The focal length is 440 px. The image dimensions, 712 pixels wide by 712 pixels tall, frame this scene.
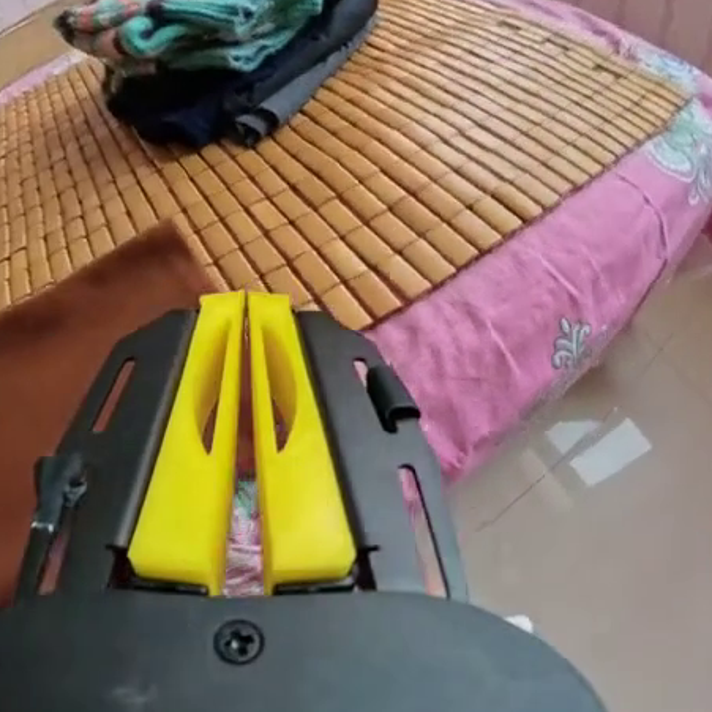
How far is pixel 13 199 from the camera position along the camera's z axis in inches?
17.29

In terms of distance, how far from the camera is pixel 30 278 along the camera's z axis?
364 mm

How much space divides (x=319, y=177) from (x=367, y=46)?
0.985 feet

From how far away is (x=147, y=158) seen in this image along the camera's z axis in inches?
17.52

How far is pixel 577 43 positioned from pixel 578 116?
0.697ft

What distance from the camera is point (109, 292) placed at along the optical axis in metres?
0.31

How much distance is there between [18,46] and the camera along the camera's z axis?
0.84 m

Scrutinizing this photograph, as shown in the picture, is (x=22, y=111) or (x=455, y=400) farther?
(x=22, y=111)

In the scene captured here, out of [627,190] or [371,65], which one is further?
[371,65]

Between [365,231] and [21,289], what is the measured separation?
34.4 centimetres

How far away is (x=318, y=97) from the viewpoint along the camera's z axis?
0.46 meters

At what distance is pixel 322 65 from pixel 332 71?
0.055ft

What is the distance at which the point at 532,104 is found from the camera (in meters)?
0.44

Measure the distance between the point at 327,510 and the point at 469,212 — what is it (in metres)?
0.34

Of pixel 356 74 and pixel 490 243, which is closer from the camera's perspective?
pixel 490 243

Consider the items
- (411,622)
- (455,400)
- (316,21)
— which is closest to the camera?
(411,622)

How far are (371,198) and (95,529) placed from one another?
1.200ft

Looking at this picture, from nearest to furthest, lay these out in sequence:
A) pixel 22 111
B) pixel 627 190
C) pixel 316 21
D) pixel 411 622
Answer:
1. pixel 411 622
2. pixel 627 190
3. pixel 316 21
4. pixel 22 111

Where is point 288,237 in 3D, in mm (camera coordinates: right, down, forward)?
(-56, -100, 365)

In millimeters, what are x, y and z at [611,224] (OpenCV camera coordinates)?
(232, -105, 357)

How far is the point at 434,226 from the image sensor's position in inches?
14.10

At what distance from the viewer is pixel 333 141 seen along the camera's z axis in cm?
42.0

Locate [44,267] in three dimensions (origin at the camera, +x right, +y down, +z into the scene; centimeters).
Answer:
(-31.3, -8.5, 36.6)
